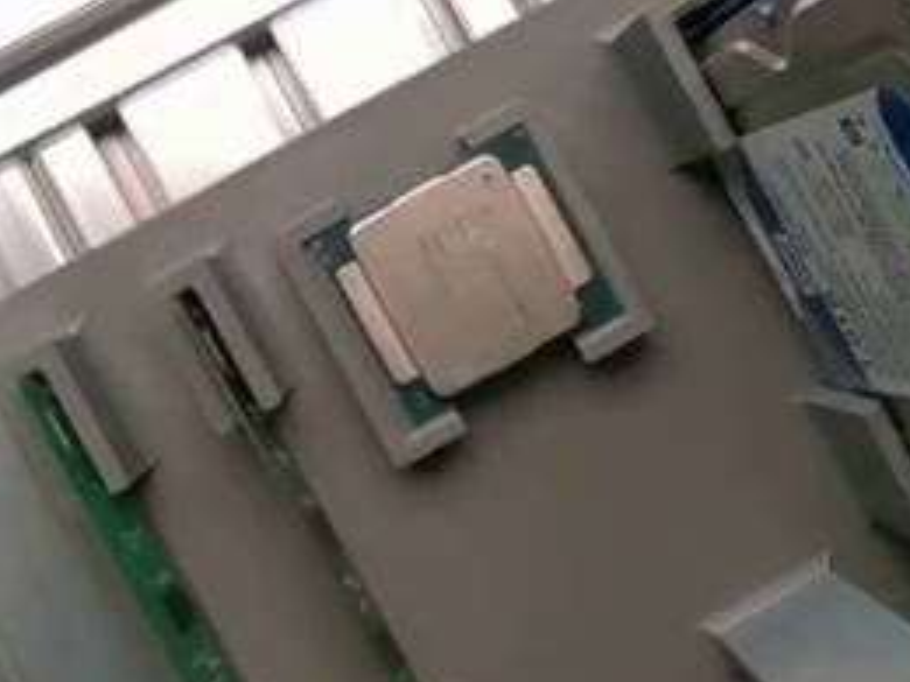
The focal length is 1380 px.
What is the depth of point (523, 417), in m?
0.309
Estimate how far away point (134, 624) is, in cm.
31.2
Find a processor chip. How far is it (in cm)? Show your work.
Pixel: (463, 274)
Edges: (364, 329), (562, 224)
Size in pixels = sqrt((562 - 364)**2 + (329 - 224)**2) = 224 px
Real size ~ 4.8 cm
Depth = focal length * real size / size in pixels = 1380 * 4.8 / 224 = 29.6 cm
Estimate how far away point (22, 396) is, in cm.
28.1
